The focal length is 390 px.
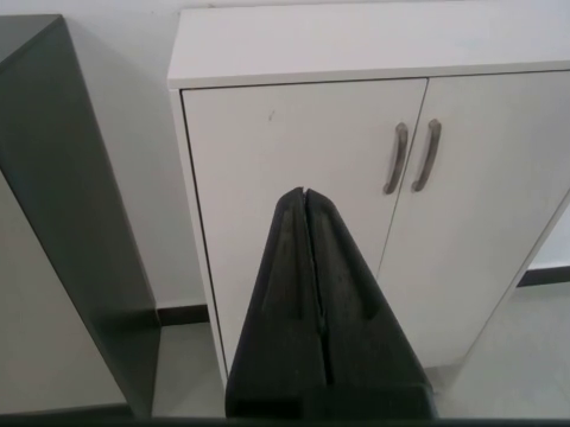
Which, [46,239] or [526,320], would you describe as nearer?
[46,239]

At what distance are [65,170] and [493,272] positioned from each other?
603 millimetres

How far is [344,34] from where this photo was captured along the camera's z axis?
43.7 cm

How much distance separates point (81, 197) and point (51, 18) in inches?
9.04

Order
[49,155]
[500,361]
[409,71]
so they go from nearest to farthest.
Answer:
[409,71]
[49,155]
[500,361]

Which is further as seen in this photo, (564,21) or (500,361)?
(500,361)

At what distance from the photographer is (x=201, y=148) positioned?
36.7 cm

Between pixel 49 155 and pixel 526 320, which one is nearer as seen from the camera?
pixel 49 155

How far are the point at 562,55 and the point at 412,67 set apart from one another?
153mm

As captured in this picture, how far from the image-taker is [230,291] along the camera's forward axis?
515 mm

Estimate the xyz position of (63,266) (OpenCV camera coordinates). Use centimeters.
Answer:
(-26.7, 6.4, 46.2)

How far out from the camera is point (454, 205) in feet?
1.56

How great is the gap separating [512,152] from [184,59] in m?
0.36

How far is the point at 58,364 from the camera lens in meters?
0.58

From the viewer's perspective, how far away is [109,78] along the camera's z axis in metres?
0.57

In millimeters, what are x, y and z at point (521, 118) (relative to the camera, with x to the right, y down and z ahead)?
(240, -97, 408)

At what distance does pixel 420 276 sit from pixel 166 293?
59.1cm

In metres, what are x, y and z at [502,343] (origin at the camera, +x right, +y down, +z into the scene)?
(0.518, 0.311, 0.949)

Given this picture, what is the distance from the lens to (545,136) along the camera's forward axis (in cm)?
43.0

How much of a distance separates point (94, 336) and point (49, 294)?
0.349ft

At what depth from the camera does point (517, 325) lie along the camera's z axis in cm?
98.3

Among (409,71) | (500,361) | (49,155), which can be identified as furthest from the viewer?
(500,361)

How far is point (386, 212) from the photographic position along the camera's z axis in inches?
18.49
